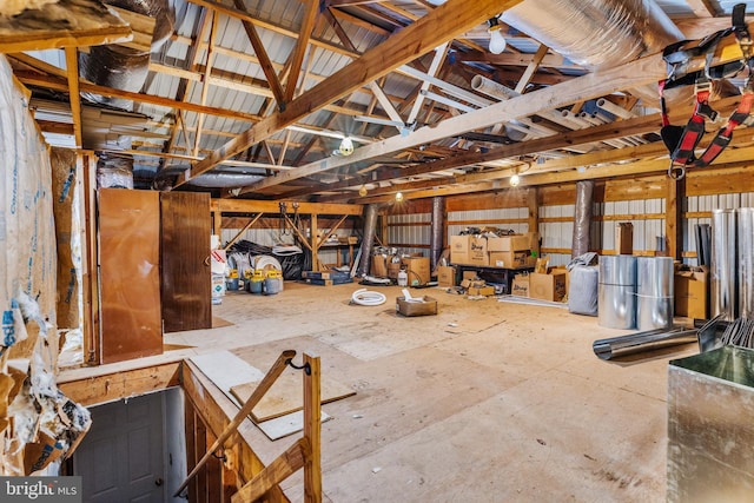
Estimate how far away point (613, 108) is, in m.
3.12
